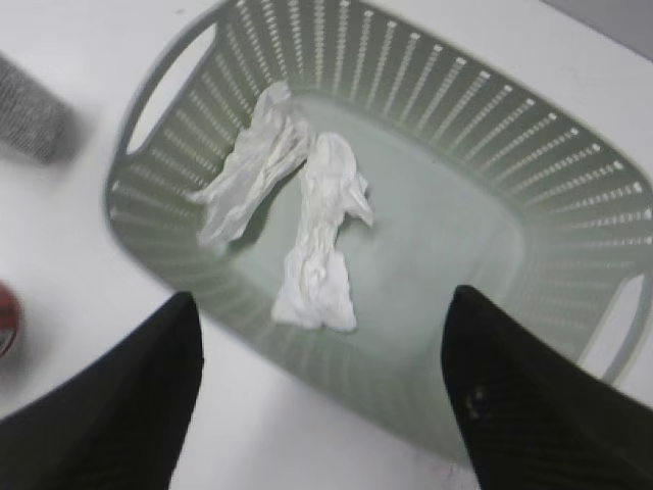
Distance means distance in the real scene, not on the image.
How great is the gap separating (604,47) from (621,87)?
0.081 feet

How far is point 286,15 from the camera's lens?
22.4cm

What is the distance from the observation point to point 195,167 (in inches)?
9.69

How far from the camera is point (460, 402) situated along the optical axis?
0.358ft

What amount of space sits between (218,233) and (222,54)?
3.50 inches

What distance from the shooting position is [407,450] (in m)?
0.263

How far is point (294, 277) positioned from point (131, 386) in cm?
19.0

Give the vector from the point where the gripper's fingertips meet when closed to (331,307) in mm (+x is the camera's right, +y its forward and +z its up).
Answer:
(2, 147, -18)

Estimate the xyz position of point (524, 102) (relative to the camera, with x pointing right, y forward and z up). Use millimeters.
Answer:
(79, 204, 50)

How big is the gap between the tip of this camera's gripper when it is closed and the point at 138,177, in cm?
12.3

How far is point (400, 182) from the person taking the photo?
279mm

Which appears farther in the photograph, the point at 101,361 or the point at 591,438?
the point at 101,361

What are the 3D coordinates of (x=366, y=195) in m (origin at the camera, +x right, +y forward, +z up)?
(0.021, 0.280, 0.017)

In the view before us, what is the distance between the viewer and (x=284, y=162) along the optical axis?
26.7cm

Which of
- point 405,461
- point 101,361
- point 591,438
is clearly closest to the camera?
point 591,438

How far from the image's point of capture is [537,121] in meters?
0.210

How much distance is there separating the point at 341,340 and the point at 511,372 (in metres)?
0.189

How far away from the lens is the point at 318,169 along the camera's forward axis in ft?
0.911

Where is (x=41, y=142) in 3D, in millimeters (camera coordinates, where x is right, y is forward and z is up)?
(-155, 273, 45)

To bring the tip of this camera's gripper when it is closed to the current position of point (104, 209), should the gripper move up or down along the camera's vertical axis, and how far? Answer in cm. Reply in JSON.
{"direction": "up", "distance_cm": 3.2}

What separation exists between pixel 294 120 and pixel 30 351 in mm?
192

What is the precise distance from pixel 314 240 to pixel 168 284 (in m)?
0.095

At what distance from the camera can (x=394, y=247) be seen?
276mm

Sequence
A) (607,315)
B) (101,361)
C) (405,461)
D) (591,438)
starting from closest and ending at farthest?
(591,438), (101,361), (607,315), (405,461)

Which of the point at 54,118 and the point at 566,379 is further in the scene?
the point at 54,118

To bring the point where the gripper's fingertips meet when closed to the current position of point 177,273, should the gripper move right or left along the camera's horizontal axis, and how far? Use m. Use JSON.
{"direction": "left", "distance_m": 0.064}

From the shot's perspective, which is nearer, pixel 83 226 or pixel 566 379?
pixel 566 379
